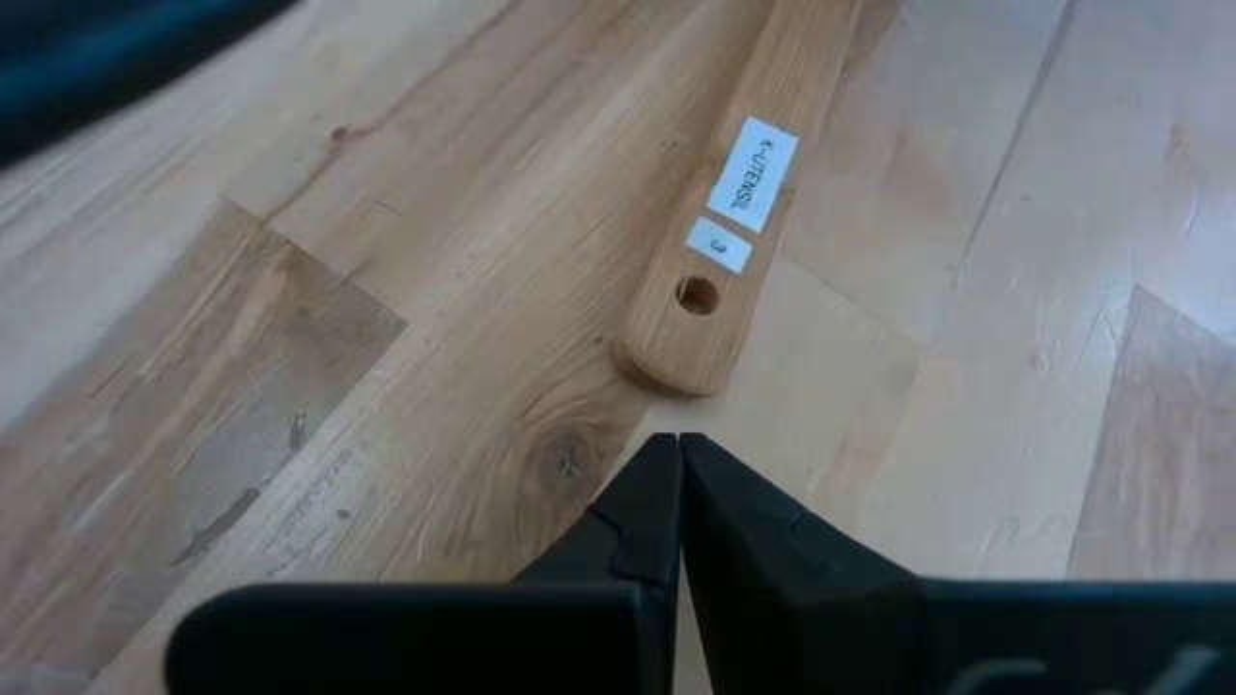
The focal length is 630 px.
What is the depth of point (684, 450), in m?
0.096
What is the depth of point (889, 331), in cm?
13.4
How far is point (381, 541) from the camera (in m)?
0.097
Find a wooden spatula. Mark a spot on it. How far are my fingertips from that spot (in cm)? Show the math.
Where the fingertips would meet: at (680, 463), depth: about 11.0 cm
Wooden spatula: at (744, 194), depth: about 13.7 cm
Ahead = object depth - fingertip depth = 13.7 - 11.0 = 2.7 cm
Right of the fingertips: about 1.7 cm
Down from the fingertips: about -5.4 cm
Total distance = sqrt(ahead^2 + right^2 + down^2) = sqrt(2.7^2 + 1.7^2 + (-5.4)^2) = 6.3 cm
